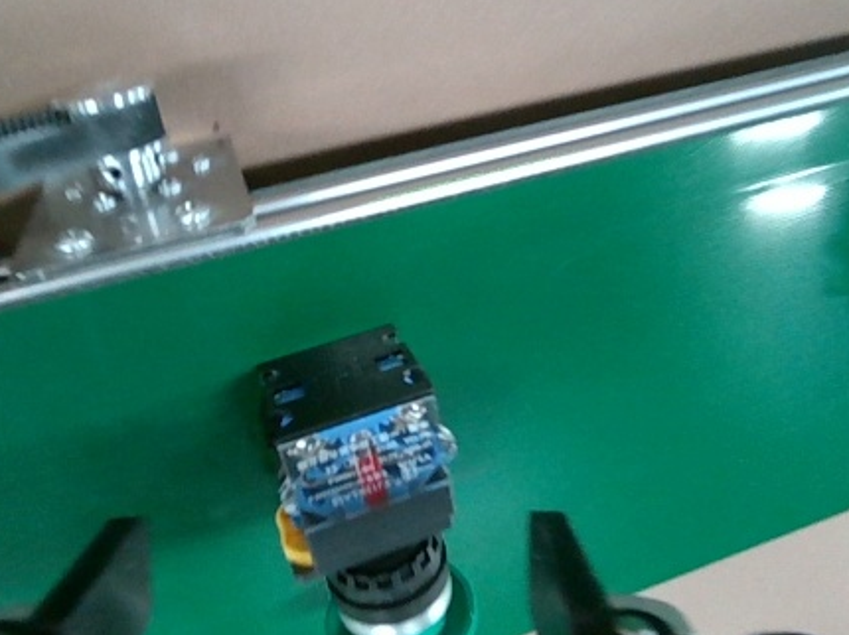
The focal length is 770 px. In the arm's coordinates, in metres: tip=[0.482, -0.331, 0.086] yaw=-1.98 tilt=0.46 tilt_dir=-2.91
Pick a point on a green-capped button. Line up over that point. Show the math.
Green-capped button: pixel (354, 466)
Going straight down, the gripper lands at: (341, 542)
Error right in the image ≈ 0.004 m
Error up in the image ≈ 0.018 m
Image right, in the arm's axes = (cos(yaw), sin(yaw)) = (cos(-1.98), sin(-1.98)) = (-0.398, -0.917)
Image up, in the arm's axes = (-sin(yaw), cos(yaw)) = (0.917, -0.398)
Move = error right × image right + error up × image up = 0.004 × (-0.398, -0.917) + 0.018 × (0.917, -0.398) = (0.015, -0.011) m
Goal = tip + move = (0.482, -0.331) + (0.015, -0.011) = (0.497, -0.342) m
Length of the move = √(0.015² + (-0.011)²) = 0.019 m
Lined up already (within 0.02 m)? 0.019 < 0.02, so yes
